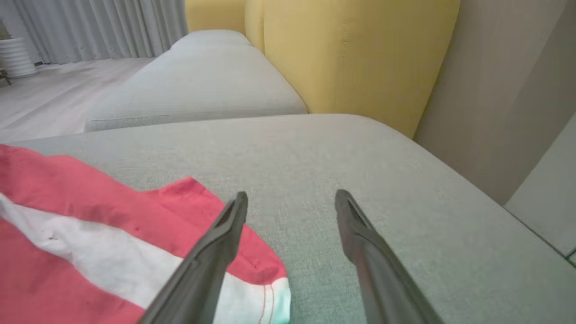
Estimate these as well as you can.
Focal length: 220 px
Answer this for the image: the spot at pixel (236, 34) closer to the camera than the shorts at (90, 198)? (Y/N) N
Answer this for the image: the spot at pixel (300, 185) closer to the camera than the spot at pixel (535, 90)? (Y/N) Y
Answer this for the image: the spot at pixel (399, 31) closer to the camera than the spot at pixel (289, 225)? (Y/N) N
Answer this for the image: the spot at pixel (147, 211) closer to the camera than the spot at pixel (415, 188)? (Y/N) Y
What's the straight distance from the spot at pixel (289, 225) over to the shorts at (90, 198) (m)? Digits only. 0.152
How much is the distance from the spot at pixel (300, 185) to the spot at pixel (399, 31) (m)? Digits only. 0.455
